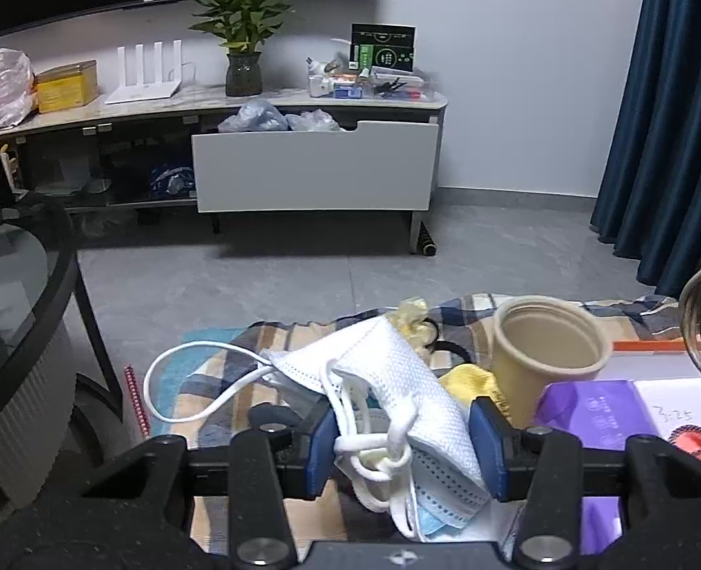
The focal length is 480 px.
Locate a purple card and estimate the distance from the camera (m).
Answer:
(596, 412), 0.255 m

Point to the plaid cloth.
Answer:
(281, 342)

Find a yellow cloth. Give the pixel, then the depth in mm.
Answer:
[473, 383], 327 mm

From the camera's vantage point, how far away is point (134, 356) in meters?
1.021

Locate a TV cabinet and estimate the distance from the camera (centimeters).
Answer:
(312, 167), 116.5 centimeters

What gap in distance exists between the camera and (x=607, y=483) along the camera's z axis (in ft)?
0.277

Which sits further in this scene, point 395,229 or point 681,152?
point 395,229

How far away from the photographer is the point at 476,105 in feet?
5.174

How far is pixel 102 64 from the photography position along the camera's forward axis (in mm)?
1372

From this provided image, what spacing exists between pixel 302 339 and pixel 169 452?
0.357 m

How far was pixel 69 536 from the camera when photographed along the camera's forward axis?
5.7 cm

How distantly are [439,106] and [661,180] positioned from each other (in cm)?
78.5

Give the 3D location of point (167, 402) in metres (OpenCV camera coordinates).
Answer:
(-0.161, 0.100, 0.388)

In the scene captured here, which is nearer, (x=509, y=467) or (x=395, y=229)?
(x=509, y=467)

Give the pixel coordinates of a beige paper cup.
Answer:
(551, 361)

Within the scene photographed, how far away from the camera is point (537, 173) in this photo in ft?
5.684

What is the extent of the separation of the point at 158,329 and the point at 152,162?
0.516 meters

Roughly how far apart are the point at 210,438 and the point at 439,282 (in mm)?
1054

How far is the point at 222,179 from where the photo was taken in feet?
3.814

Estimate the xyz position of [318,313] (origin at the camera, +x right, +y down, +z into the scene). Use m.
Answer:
(-0.079, 0.070, 1.178)

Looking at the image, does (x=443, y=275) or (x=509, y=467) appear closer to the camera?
(x=509, y=467)

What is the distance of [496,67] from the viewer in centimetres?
149.4

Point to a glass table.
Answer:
(22, 309)
